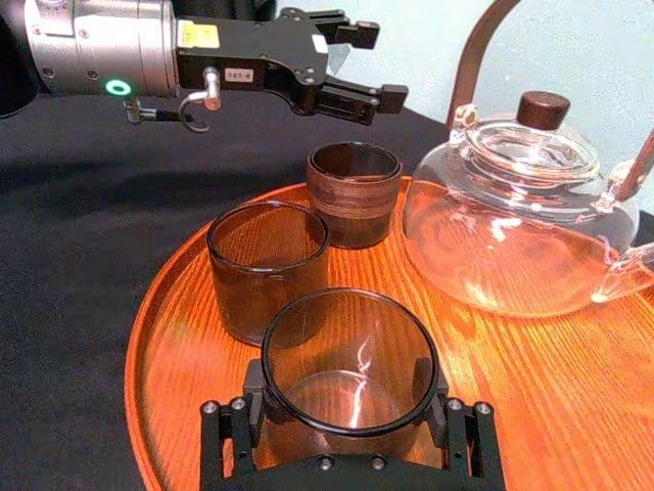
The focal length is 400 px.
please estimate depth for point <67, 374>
About 8.5 inches.
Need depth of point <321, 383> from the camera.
About 7.7 inches.
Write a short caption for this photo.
Two robot grippers at work around a glass tea set.
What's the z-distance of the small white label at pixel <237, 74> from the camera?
About 10.5 inches.
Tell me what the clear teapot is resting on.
The clear teapot is on the wooden tray.
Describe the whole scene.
A round wooden tray on a dark cloth holds three glass cups and a clear glass teapot with a brown handle. The gripper at the bottom of the view is around the nearest cup. Another robot arm with a black two-fingered gripper reaches in from the upper left.
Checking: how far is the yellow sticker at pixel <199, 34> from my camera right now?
About 10.3 inches.
